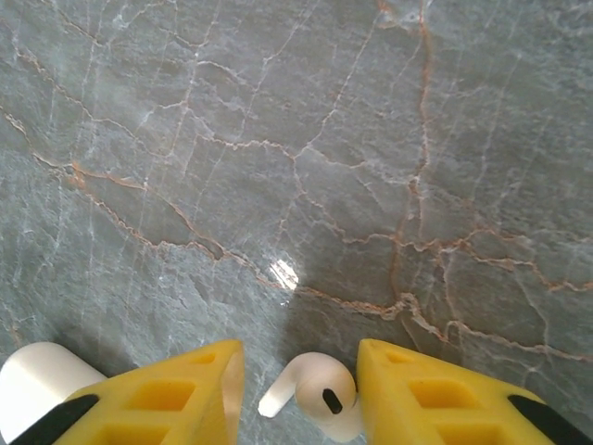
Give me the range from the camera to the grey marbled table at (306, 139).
9.4 centimetres

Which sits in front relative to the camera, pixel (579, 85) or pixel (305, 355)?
pixel (579, 85)

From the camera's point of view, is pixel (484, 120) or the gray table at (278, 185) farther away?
the gray table at (278, 185)

